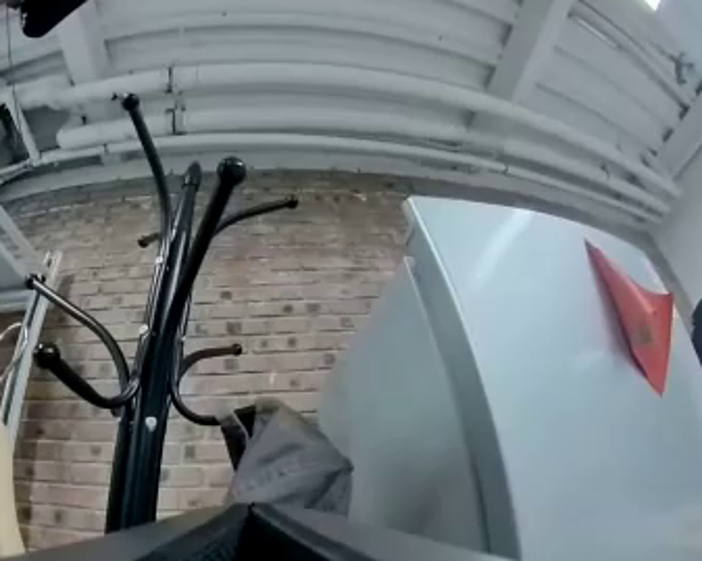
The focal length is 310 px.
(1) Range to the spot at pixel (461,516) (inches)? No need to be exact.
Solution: 9 in
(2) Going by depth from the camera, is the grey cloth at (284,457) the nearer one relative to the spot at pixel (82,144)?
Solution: Yep
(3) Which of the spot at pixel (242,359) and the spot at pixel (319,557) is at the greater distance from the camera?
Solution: The spot at pixel (242,359)
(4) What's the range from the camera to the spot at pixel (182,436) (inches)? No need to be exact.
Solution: 25 in
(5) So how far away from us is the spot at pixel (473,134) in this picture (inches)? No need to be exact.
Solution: 59 in
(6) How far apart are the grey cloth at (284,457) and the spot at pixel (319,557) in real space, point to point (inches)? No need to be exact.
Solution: 7 in
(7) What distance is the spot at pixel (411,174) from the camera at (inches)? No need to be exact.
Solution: 64 in
